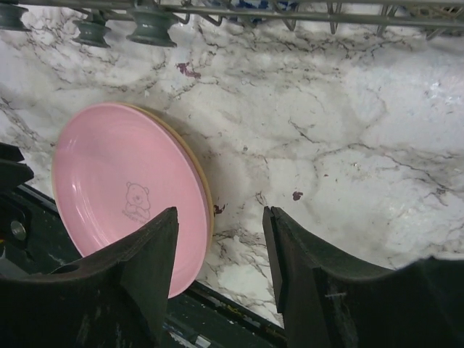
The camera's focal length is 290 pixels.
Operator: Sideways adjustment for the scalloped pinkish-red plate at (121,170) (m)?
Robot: 0.111 m to the left
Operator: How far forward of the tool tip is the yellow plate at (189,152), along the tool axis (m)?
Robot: 0.090 m
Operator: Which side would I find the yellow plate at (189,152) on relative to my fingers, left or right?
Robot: left
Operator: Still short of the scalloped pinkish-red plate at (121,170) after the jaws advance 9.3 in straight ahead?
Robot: no
